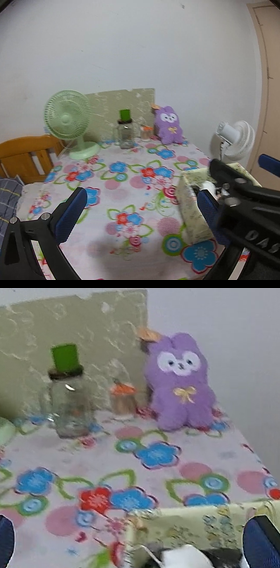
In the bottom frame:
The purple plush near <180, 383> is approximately 13.1 cm in width.
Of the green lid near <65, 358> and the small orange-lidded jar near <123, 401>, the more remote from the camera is the small orange-lidded jar.
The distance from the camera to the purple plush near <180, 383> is 64.0 cm.
